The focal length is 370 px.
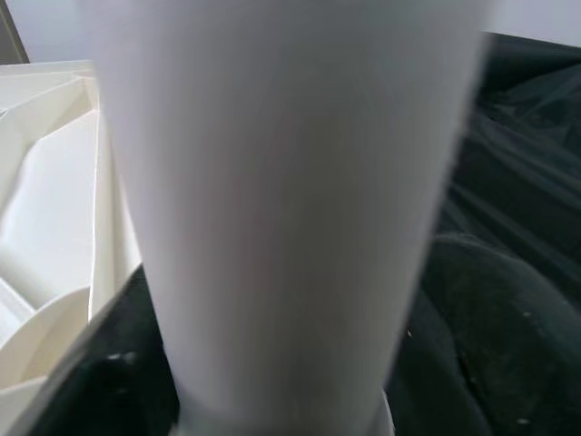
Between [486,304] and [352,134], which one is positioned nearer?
[352,134]

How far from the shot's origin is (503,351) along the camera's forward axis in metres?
0.063

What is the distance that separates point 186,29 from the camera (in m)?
0.042

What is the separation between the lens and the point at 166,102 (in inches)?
1.80

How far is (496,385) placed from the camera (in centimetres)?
6.4

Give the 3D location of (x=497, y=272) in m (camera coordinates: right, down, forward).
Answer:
(0.039, 0.011, 0.068)

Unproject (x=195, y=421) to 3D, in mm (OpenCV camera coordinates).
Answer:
(-16, 35, 61)

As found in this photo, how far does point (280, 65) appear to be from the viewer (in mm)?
41

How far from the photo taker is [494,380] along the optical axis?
6.5 centimetres

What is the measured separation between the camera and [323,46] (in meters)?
0.041

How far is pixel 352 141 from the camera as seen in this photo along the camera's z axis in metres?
0.046

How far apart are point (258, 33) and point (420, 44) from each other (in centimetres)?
3.6

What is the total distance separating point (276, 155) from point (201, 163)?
1.0cm

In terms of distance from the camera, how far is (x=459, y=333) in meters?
0.072

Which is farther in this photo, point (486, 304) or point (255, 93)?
point (486, 304)

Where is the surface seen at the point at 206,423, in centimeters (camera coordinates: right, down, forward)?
(-1.4, 3.5, 6.0)

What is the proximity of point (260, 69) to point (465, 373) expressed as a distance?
0.087 metres

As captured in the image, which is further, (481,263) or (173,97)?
(481,263)
